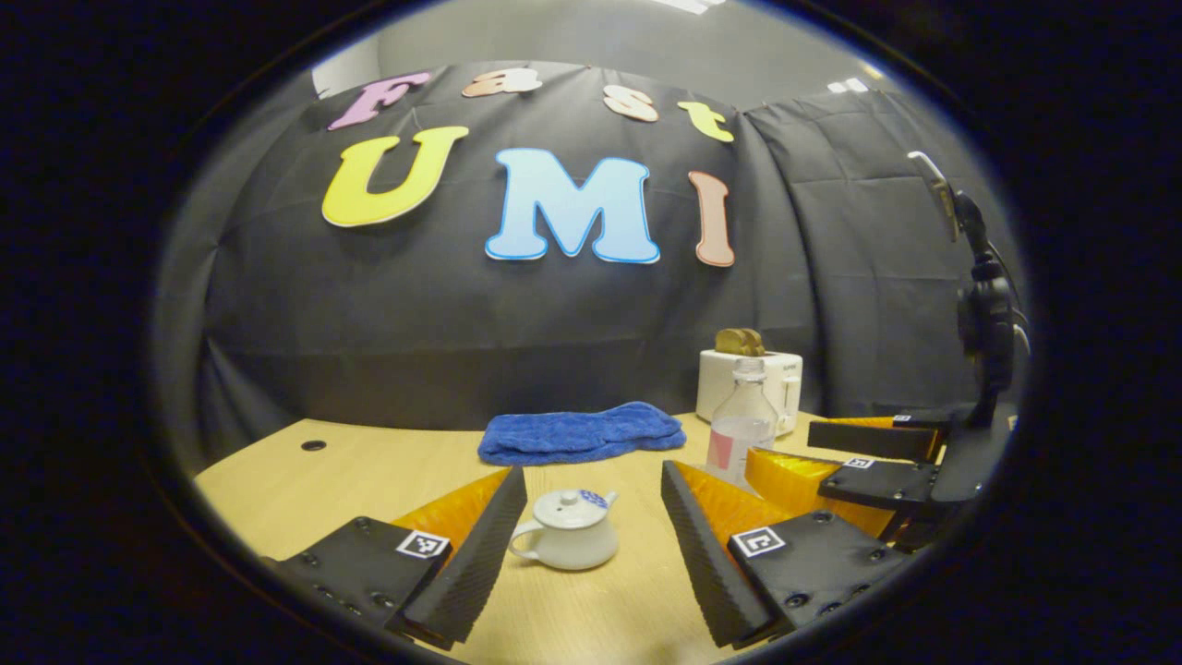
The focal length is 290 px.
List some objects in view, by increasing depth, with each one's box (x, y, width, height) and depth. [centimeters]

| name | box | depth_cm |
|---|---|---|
| white ceramic teapot | [509, 490, 109, 80] | 18.7 |
| clear plastic bottle | [707, 357, 71, 127] | 21.6 |
| white toaster | [695, 350, 107, 86] | 42.6 |
| blue towel | [478, 402, 208, 64] | 47.0 |
| blue letter M | [486, 148, 173, 115] | 57.2 |

